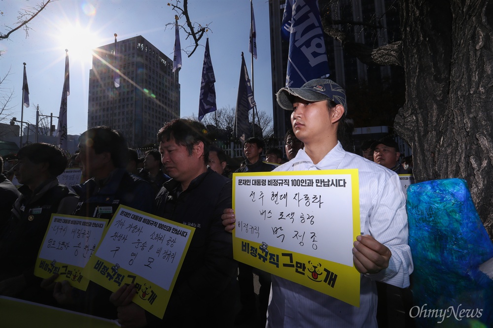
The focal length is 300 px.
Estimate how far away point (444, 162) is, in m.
1.19
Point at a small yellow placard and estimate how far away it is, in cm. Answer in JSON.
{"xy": [300, 227], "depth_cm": 91.2}
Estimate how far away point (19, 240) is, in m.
1.47
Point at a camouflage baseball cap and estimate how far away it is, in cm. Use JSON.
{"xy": [313, 93], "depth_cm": 105.2}
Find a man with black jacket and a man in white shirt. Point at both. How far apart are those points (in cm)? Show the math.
Man with black jacket: at (206, 243), depth ~ 117.7 cm
Man in white shirt: at (373, 211), depth ~ 91.5 cm
Offset across the image ~ 57.8 cm
Depth offset = 117.7 - 91.5 = 26.2 cm
Distance = sqrt(offset across the image**2 + depth offset**2) = sqrt(57.8**2 + 26.2**2) = 63.5 cm
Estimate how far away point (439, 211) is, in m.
0.88
